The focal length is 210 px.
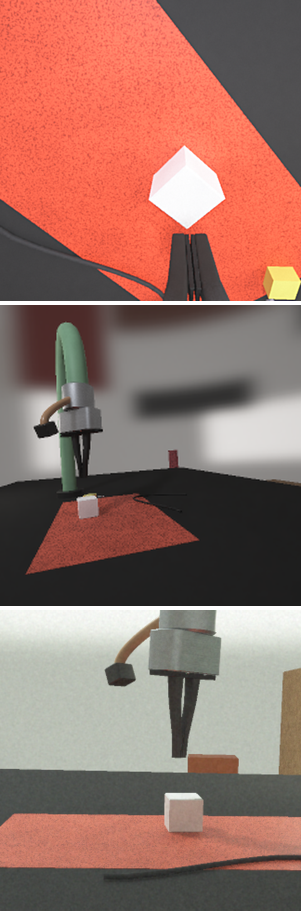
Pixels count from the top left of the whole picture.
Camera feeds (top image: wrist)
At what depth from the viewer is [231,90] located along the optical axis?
0.533ft

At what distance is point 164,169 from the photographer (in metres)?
0.18

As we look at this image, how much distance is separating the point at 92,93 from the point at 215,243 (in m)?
0.19

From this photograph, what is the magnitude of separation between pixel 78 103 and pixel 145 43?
73mm

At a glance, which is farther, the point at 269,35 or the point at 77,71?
the point at 77,71

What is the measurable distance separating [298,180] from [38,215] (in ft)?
0.85

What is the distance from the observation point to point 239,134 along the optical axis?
0.17 metres

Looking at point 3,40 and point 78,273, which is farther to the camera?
point 78,273

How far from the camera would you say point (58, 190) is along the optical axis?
0.709ft

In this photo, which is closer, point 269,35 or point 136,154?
point 269,35

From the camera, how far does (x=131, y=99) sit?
0.17m

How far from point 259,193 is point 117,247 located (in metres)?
0.16

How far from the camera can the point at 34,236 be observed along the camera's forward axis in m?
0.24

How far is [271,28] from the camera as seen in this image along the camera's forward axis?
0.471 ft

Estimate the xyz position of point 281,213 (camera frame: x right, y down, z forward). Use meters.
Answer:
(0.130, 0.063, 0.199)

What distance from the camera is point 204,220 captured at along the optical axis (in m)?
0.21

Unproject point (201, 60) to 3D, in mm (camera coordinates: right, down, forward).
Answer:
(38, -68, 157)
